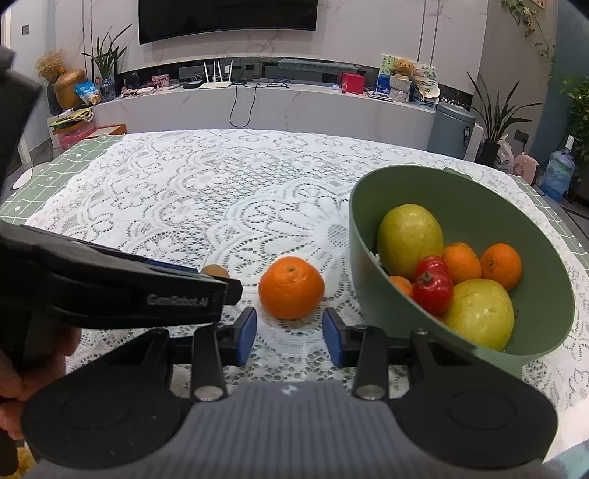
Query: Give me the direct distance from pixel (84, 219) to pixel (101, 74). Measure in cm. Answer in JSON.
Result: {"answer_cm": 210.6}
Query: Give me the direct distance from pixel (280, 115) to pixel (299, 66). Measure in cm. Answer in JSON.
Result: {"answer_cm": 43.6}
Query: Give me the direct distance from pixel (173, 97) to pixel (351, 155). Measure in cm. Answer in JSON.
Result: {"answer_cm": 155.8}
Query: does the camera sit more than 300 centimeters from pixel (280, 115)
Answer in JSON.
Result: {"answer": false}
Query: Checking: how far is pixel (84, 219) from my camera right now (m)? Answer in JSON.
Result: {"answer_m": 0.277}
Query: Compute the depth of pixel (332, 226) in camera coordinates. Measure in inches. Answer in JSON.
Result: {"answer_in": 11.1}
